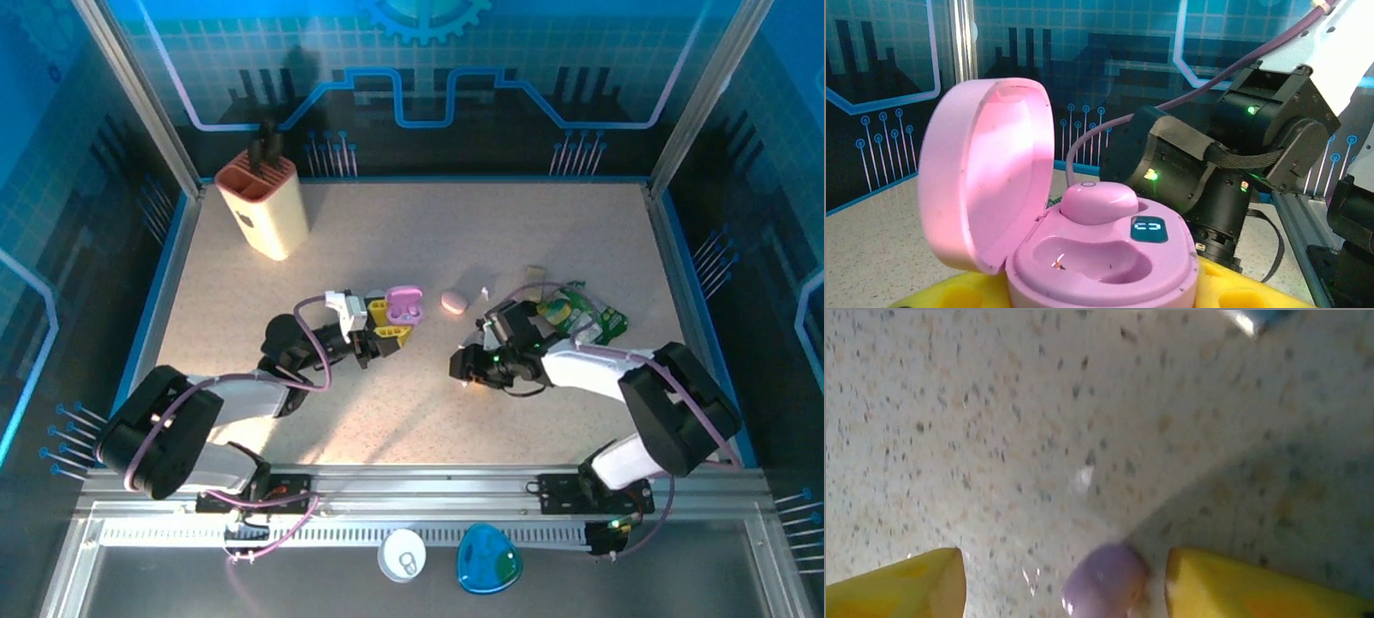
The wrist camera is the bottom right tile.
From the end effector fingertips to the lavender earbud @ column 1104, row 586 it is 0.010 metres.
